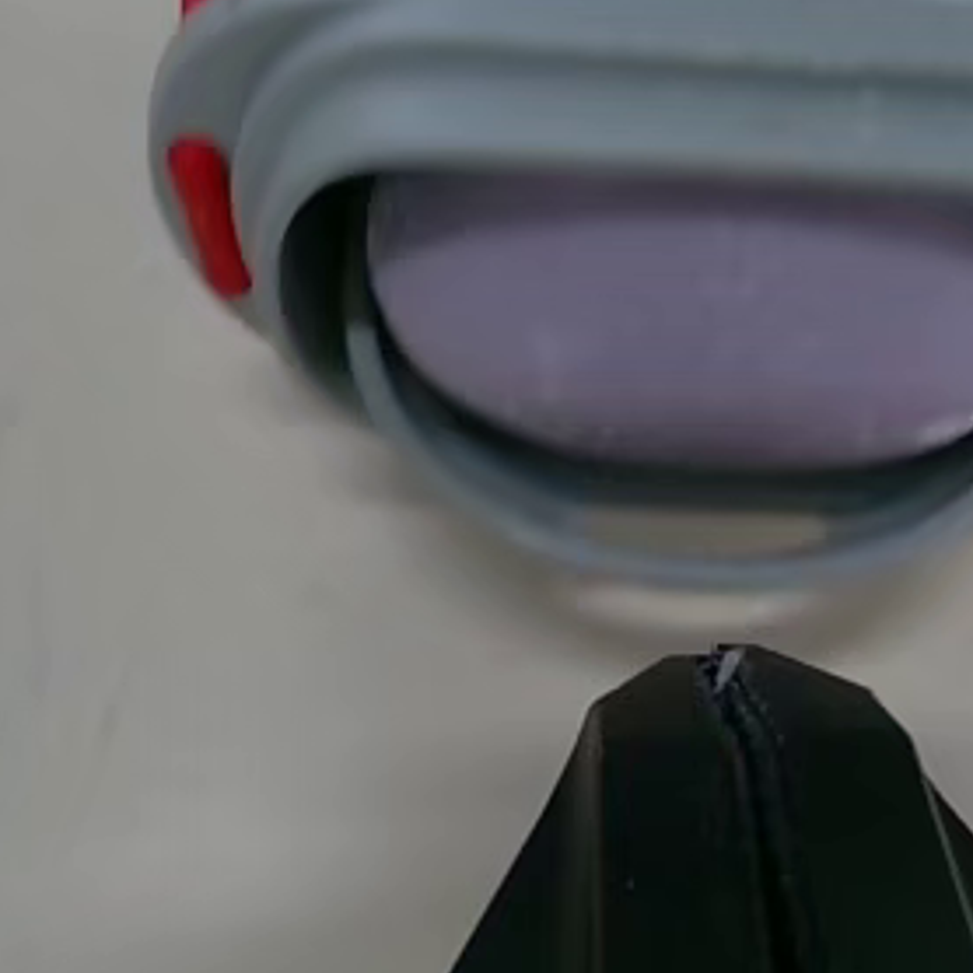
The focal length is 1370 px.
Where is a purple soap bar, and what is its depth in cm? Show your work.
Location: (666, 323)
Endpoints: (698, 467), (717, 185)
Apparent size = sqrt((717 - 698)^2 + (467 - 185)^2) = 283 px
Real size: about 2.1 cm
Distance from the camera = focal length * real size / apparent size = 1370 * 2.1 / 283 = 10.2 cm
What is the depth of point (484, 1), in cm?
9.0
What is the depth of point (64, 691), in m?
0.120
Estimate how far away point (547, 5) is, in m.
0.090
